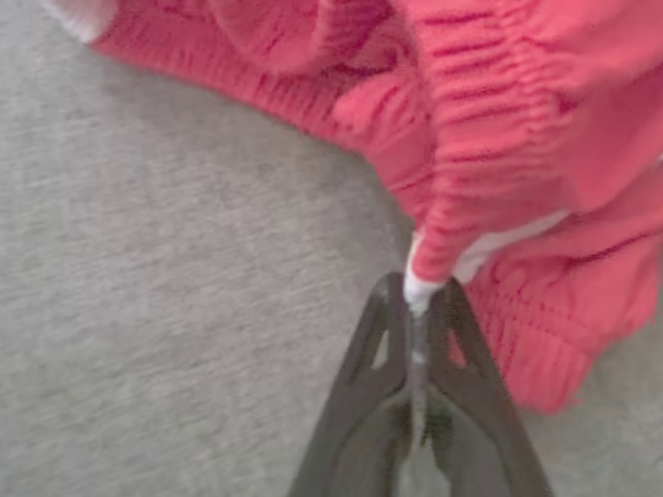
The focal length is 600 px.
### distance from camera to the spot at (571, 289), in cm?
approx. 10.8 centimeters

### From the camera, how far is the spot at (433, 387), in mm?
approx. 79 millimeters

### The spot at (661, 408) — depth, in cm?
approx. 11.6 centimeters

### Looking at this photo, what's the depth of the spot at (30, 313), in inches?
approx. 4.5 inches

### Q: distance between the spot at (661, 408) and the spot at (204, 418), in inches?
approx. 3.5 inches

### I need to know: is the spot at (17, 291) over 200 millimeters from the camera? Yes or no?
no

